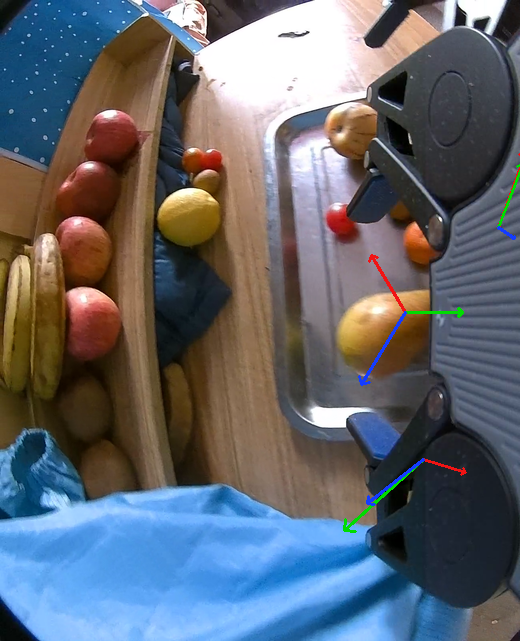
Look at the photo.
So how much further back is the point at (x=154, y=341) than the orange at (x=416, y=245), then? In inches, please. The point at (x=154, y=341) is 2.0 in farther back.
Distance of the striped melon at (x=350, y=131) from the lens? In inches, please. Close to 7.7 in.
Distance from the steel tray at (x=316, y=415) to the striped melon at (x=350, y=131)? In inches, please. Around 9.0 in, point to point.
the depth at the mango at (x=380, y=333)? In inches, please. About 6.6 in.
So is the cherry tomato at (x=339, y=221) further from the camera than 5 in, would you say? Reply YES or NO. YES.
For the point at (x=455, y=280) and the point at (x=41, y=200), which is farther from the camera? The point at (x=41, y=200) is further away.
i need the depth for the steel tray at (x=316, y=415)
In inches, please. Somewhere near 8.7 in.
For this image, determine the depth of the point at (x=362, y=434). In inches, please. 4.1 in from the camera.
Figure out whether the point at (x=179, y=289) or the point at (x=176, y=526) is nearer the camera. That would be the point at (x=176, y=526).
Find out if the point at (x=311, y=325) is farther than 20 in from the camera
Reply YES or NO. NO.
